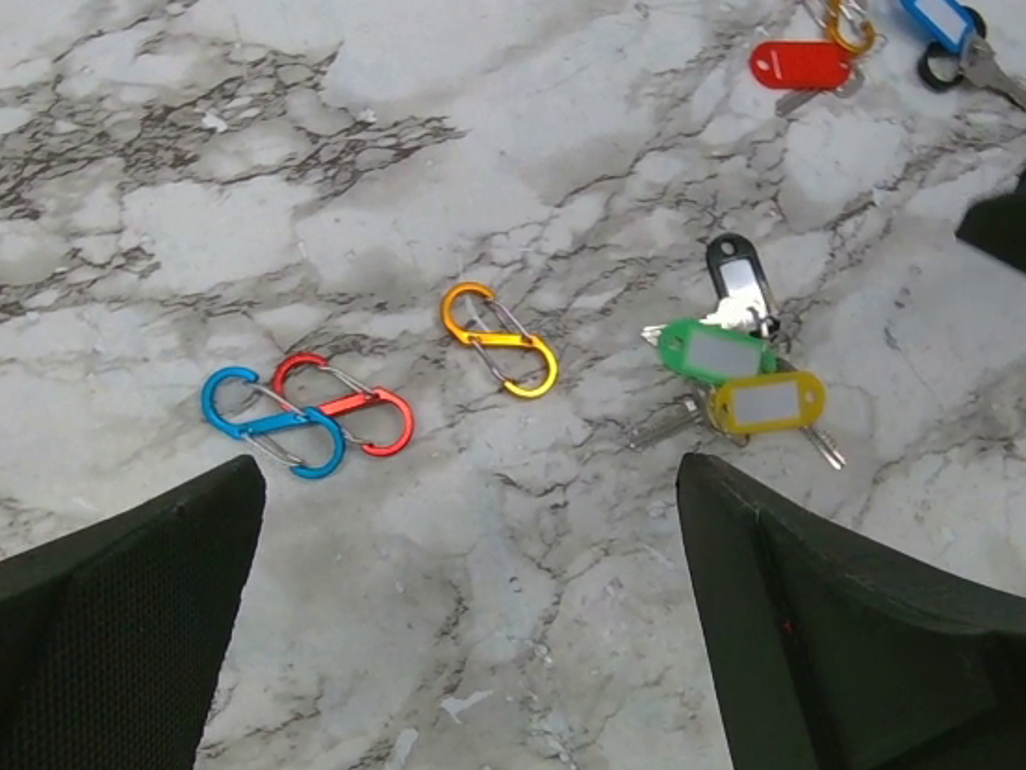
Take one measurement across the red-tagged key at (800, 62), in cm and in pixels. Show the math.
Real size ≈ 2.2 cm
Edges: (800, 41), (800, 88)
Size in pixels = 88 - 41 = 47 px
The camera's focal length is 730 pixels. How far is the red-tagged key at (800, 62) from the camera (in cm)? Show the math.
Depth = focal length * real size / size in pixels = 730 * 2.2 / 47 = 34.2 cm
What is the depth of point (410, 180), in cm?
27.5
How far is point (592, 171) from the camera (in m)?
0.29
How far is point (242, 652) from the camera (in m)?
0.23
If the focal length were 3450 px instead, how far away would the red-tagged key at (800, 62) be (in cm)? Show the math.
Depth = focal length * real size / size in pixels = 3450 * 2.2 / 47 = 161.5 cm
